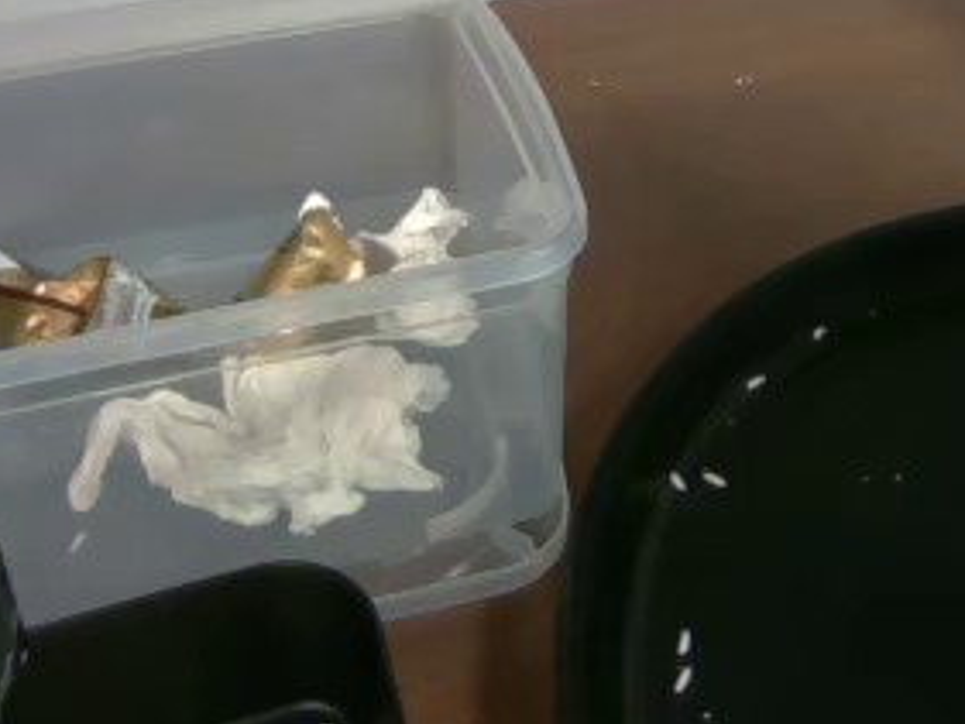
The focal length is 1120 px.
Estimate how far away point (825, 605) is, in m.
0.28
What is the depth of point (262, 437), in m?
0.26
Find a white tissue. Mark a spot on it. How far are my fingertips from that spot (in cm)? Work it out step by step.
Where the fingertips would meet: at (558, 593), depth: about 9.5 cm
White tissue: at (310, 437), depth: about 27.2 cm
Ahead = object depth - fingertip depth = 27.2 - 9.5 = 17.7 cm
Right of the fingertips: about -6.2 cm
Down from the fingertips: about 2.4 cm
Total distance = sqrt(ahead^2 + right^2 + down^2) = sqrt(17.7^2 + (-6.2)^2 + 2.4^2) = 18.9 cm
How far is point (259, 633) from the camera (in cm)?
25.4
